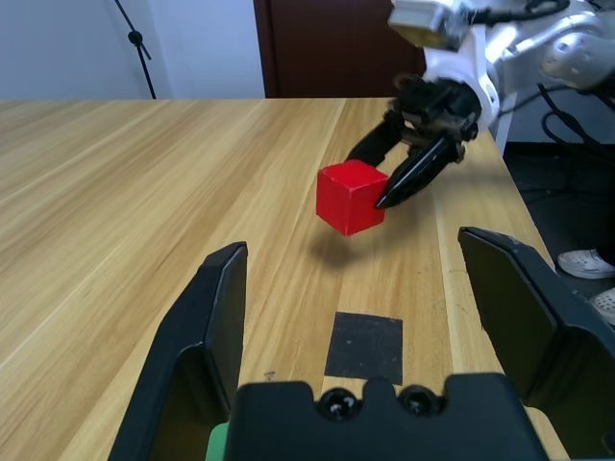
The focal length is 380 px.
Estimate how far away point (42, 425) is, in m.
0.22
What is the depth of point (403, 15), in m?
0.26
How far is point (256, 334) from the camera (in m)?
0.27
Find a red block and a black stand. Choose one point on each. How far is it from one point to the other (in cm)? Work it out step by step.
Red block: pixel (349, 187), depth ≈ 26.6 cm
Black stand: pixel (135, 37), depth ≈ 178.5 cm
Difference across the image ≈ 123.2 cm
Depth difference = 178.5 - 26.6 = 151.9 cm
Straight-line distance = √(difference across the image² + depth difference²) = √(123.2² + 151.9²) = 195.6 cm
